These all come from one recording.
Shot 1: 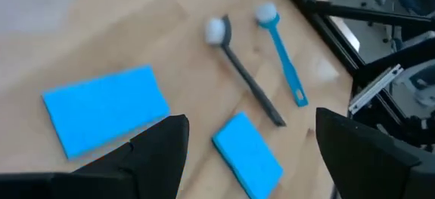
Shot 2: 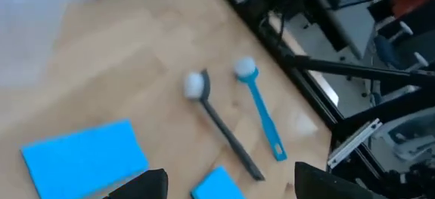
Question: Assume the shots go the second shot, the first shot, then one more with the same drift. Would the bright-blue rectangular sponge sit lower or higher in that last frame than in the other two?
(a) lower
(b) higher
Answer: (b) higher

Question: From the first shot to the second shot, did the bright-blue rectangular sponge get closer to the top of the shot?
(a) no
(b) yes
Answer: (a) no

